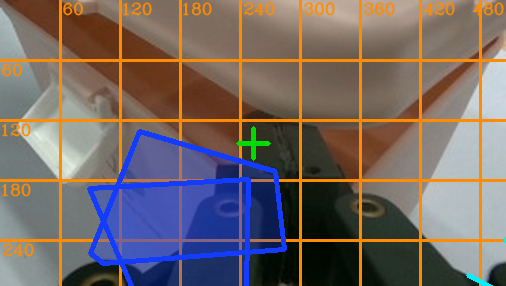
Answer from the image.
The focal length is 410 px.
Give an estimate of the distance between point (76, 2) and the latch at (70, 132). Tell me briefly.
I'd say 5.7 centimeters.
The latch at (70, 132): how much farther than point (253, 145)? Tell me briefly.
The latch at (70, 132) is 6.5 centimeters farther back.
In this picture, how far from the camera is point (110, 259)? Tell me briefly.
Looks like 23.7 centimeters.
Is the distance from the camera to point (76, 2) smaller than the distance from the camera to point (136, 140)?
yes
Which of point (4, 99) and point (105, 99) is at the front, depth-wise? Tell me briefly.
I'd say point (105, 99).
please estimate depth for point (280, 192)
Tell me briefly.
Its depth is about 7.9 centimeters.
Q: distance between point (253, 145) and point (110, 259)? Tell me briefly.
Around 18.1 centimeters, point to point.
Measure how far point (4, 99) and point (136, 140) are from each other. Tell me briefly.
It's about 25.5 centimeters.
